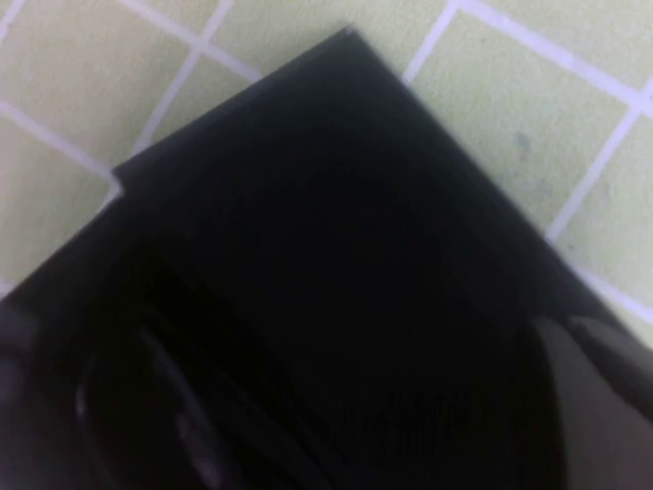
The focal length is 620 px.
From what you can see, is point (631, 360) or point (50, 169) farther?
point (50, 169)

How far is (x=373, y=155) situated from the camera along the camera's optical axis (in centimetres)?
14.1

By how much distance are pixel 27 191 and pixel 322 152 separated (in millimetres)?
80

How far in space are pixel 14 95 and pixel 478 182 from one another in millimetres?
120

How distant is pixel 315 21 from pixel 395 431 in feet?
0.318

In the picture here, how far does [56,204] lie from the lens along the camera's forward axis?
0.527ft

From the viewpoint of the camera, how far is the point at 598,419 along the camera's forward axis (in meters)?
0.082

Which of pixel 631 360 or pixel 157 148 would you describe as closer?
pixel 631 360

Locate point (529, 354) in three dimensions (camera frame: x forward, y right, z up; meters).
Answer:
(0.105, 0.035, -0.016)

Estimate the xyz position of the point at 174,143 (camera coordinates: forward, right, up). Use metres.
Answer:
(0.149, -0.036, 0.028)

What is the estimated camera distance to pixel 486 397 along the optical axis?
13.5 cm

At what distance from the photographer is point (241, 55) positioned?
0.500 ft

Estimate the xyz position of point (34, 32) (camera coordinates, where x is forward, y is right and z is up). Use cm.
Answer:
(16.1, -7.5, 5.8)

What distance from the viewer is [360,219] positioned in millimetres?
140

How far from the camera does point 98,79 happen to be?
159 millimetres

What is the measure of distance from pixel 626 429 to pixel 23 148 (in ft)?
0.497

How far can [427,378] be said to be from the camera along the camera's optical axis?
13.7 centimetres

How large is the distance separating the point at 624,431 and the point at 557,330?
3.4 cm

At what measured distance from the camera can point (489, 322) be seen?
5.40 inches
